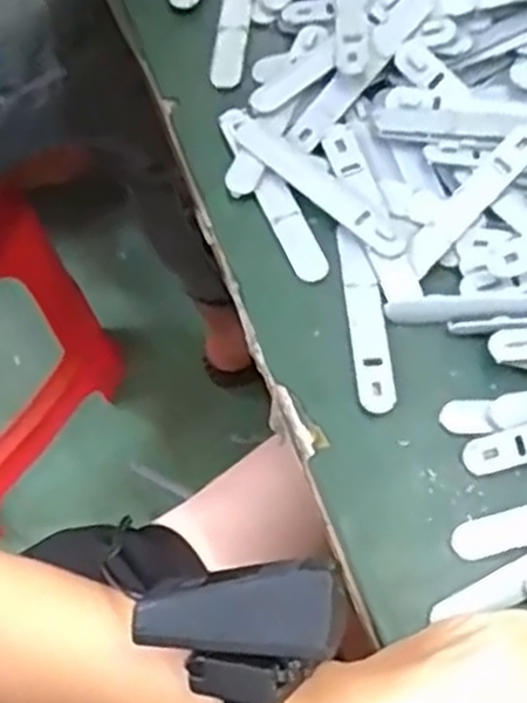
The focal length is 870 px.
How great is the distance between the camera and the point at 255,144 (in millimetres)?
421

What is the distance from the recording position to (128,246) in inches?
51.73

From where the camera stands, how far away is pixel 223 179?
0.420m

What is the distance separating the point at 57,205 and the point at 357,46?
0.931 m

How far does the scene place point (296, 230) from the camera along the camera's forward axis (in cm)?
40.8

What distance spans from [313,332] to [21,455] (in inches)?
28.95

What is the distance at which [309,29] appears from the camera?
44.5 cm

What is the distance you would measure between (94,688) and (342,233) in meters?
0.225

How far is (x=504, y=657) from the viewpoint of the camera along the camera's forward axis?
27.3 cm

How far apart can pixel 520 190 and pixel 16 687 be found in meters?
0.298

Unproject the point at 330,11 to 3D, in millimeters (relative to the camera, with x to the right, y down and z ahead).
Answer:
(32, -162, 448)

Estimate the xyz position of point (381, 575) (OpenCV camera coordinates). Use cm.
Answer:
(4.8, 9.2, 34.4)

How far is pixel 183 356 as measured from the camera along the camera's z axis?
1.191 metres

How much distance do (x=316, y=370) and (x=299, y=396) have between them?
0.014 m

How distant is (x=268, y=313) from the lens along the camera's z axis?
0.389 metres

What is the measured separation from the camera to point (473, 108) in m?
0.422

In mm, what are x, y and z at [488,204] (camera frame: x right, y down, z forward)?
(99, -62, 397)
